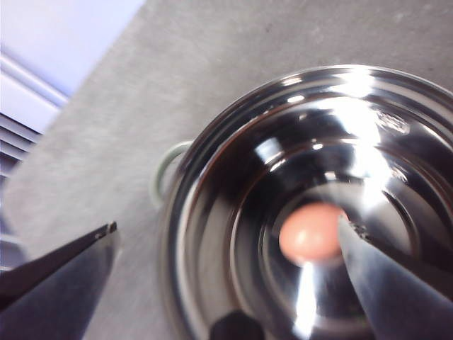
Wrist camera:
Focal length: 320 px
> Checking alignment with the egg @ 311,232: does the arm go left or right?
right
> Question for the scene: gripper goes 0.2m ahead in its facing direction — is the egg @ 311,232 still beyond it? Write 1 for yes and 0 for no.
0
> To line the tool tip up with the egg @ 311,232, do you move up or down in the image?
down
